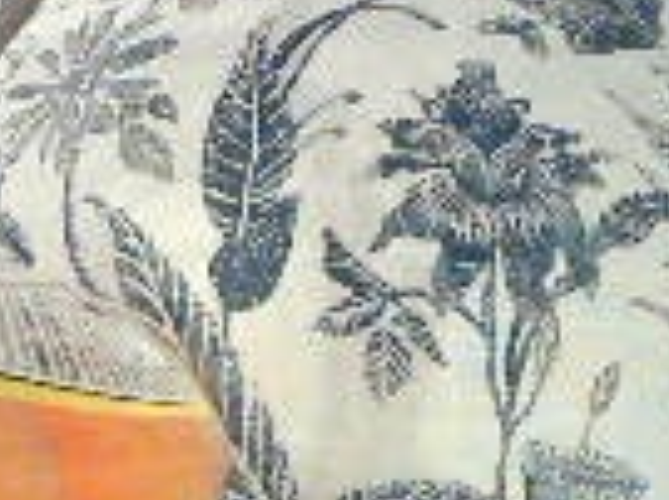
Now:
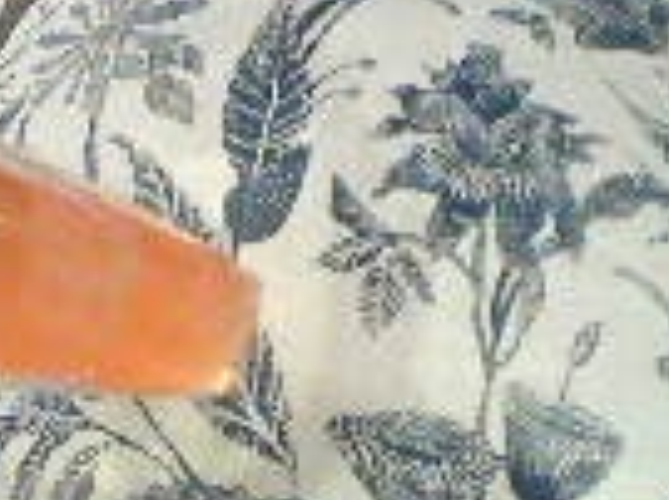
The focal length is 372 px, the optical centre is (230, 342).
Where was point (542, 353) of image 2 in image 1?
[561, 403]
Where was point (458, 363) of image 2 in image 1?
[473, 424]
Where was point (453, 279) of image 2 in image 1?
[462, 335]
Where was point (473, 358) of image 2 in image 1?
[488, 418]
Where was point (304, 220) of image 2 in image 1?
[298, 282]
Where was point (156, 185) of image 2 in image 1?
[137, 251]
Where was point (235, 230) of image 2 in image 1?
[224, 298]
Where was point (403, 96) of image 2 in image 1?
[394, 131]
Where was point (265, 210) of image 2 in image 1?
[255, 273]
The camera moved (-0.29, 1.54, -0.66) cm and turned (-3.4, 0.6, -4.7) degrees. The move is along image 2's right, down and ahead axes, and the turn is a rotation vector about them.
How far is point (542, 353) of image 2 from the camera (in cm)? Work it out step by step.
Match in image 1: (561, 403)
Lens distortion: too large to triangulate
Depth ≈ 8.4 cm
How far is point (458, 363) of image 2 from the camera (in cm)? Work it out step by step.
Match in image 1: (473, 424)
Lens distortion: too large to triangulate
Depth ≈ 9.2 cm
